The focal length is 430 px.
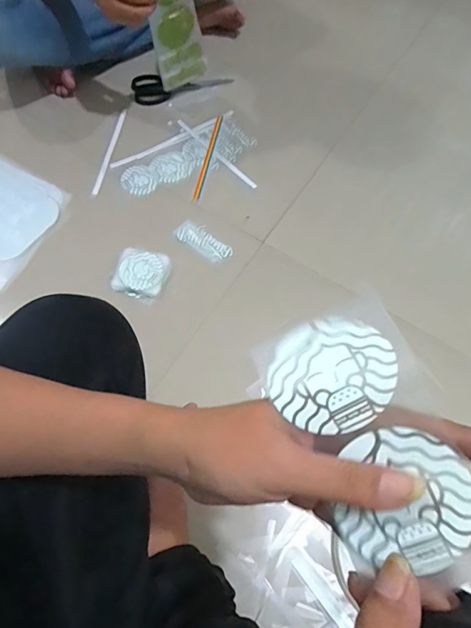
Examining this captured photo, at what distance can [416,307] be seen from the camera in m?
0.728

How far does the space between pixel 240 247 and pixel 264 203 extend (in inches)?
4.25

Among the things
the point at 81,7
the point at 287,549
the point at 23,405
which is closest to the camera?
the point at 23,405

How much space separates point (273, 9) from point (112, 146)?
58.0cm

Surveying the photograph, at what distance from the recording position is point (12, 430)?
0.276 metres

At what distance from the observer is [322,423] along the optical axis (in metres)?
0.229

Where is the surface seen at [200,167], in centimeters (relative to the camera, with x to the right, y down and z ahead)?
(-6.6, -27.4, 83.2)

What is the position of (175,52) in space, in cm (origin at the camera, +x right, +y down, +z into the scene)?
(-10.9, -46.7, 80.7)

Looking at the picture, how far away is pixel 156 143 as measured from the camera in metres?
0.841

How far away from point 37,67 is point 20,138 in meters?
0.138

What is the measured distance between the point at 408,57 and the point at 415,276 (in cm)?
65.5

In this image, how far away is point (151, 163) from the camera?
81.7cm

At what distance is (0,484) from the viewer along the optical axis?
0.392m

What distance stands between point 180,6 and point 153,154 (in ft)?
0.760

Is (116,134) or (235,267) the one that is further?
(116,134)

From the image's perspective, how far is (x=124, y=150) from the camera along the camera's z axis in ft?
2.737

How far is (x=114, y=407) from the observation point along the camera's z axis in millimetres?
273

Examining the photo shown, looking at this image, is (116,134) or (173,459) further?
(116,134)

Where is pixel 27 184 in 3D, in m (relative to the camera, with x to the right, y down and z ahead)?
(-0.367, -0.227, 0.773)

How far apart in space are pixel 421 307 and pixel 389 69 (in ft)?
2.259

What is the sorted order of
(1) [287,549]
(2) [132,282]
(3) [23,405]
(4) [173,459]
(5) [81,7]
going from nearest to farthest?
(4) [173,459] < (3) [23,405] < (1) [287,549] < (2) [132,282] < (5) [81,7]

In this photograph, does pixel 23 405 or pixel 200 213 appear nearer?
pixel 23 405

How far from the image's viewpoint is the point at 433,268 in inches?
29.68
